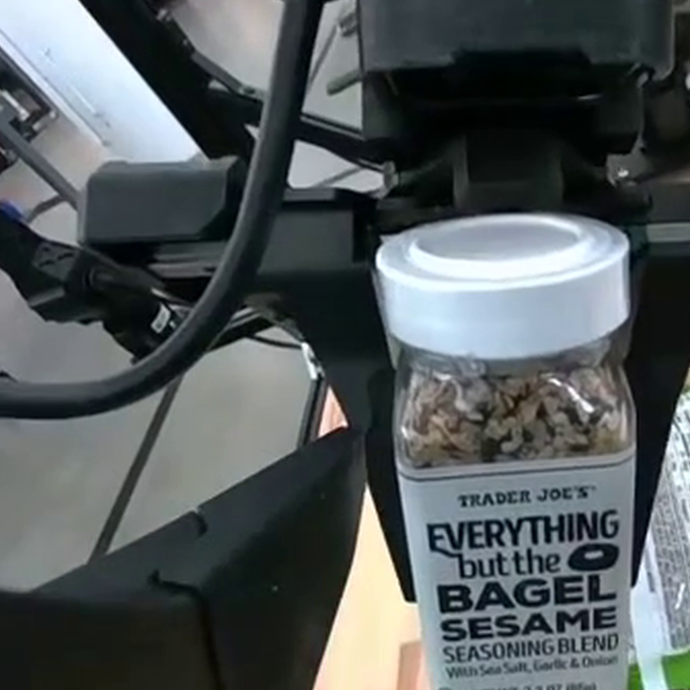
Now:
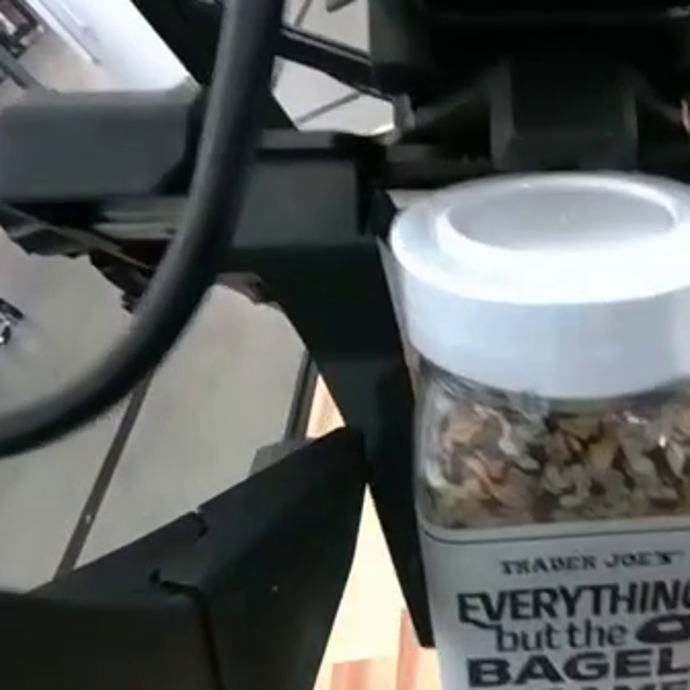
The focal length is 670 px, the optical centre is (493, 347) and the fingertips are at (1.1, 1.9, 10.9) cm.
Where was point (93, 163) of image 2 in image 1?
[155, 213]
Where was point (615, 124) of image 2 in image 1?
[544, 177]
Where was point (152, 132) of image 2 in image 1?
[201, 190]
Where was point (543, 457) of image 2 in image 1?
[486, 411]
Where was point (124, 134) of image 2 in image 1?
[179, 192]
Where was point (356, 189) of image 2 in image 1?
[352, 230]
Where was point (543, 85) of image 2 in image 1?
[492, 151]
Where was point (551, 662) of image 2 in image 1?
[503, 588]
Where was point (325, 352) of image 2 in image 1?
[330, 356]
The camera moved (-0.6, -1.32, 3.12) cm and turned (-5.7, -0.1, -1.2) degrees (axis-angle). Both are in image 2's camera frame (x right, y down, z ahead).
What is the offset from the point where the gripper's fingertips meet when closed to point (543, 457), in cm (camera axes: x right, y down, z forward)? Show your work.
Same point in image 1: (486, 411)
Lens distortion: small
Corrected for the turn = (486, 411) rotated by (5.7, 0.1, 1.2) degrees = (487, 344)
Disparity in y = 344 − 457 = -113 px
Pixels from centre = 344 − 347 = -3 px
Depth = (focal length × move down − pixels from centre × move ahead) ÷ disparity = (670 × (-1.32) − (-3) × 3.12) ÷ (-113) = (-884.4 − (-9.36)) ÷ (-113) = -875.04 ÷ (-113) = 7.7 cm
Right of the camera = (x − centre x) × depth ÷ focal length = (543 − 493) × 7.7 ÷ 670 = 0.6 cm
Down from the camera = (y − centre y) × depth ÷ focal length = (457 − 347) × 7.7 ÷ 670 = 1.3 cm
Offset = (right, down, depth) − fingertips = (0.6, 1.3, 7.7) − (1.1, 1.9, 10.9) = (-0.5, -0.6, -3.2) cm
Would the fingertips close on that exact spot? maybe
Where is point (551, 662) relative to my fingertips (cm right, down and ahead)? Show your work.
Same point in image 1: (503, 588)
Lens distortion: small
Corrected for the turn = (503, 588) rotated by (5.7, 0.1, 1.2) degrees = (500, 515)
Disparity in y = 515 − 662 = -147 px
Pixels from centre = 515 − 347 = 168 px
Depth = (focal length × move down − pixels from centre × move ahead) ÷ disparity = (670 × (-1.32) − 168 × 3.12) ÷ (-147) = (-884.4 − 524.16) ÷ (-147) = -1408.56 ÷ (-147) = 9.6 cm
Right of the camera = (x − centre x) × depth ÷ focal length = (551 − 493) × 9.6 ÷ 670 = 0.8 cm
Down from the camera = (y − centre y) × depth ÷ focal length = (662 − 347) × 9.6 ÷ 670 = 4.5 cm
Offset = (right, down, depth) − fingertips = (0.8, 4.5, 9.6) − (1.1, 1.9, 10.9) = (-0.3, 2.6, -1.3) cm
Would the fingertips close on that exact spot? no
